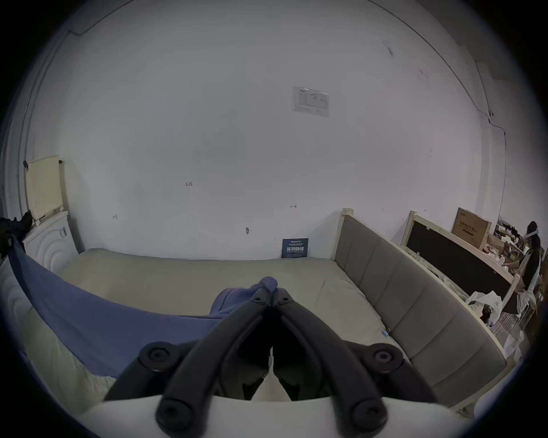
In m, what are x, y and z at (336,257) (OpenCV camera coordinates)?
(0.404, 0.246, 0.996)

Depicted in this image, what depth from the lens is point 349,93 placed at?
30.05 inches

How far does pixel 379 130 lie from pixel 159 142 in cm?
141.7

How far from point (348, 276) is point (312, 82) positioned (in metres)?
1.153

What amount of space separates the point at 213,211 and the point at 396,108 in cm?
152.9

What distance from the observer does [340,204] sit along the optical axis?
1018 millimetres

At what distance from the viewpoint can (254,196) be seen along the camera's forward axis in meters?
0.910

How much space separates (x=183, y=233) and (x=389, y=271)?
1112mm

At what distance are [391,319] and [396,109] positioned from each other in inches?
54.69

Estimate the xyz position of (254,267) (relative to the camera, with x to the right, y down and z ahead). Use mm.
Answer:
(-115, 281, 927)

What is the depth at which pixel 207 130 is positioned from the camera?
0.737 meters

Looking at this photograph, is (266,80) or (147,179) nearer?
(266,80)

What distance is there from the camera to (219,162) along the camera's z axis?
0.811 meters

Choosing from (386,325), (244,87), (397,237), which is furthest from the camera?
(397,237)

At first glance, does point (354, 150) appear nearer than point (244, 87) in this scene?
No

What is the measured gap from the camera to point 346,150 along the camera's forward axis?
2.948ft

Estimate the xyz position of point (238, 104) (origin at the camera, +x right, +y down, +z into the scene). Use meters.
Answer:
(-0.193, -0.617, 0.714)

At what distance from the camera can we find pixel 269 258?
3.489ft

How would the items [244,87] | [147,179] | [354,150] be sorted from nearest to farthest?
1. [244,87]
2. [147,179]
3. [354,150]

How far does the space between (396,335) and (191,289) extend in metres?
0.933

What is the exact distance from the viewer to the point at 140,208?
0.797 metres

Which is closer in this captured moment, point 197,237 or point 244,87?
point 244,87

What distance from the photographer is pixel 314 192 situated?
37.83 inches
